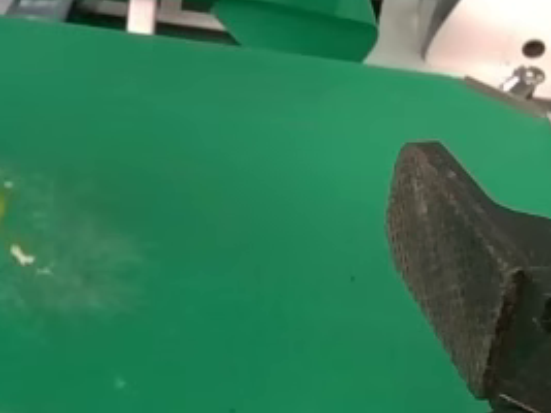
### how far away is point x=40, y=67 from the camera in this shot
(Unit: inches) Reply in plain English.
Looking through the camera, point x=40, y=67 is about 30 in away.

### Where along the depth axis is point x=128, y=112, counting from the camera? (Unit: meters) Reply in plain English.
Point x=128, y=112 sits 0.74 m from the camera.

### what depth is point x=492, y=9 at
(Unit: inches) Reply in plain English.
From where the picture was taken, point x=492, y=9 is about 84 in away.

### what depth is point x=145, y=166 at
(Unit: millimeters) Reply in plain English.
The distance between the lens and point x=145, y=166 is 689 mm.

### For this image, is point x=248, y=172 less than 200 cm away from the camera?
yes

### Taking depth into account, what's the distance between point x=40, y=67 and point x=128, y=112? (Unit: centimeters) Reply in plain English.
The straight-line distance between point x=40, y=67 and point x=128, y=112 is 10 cm.

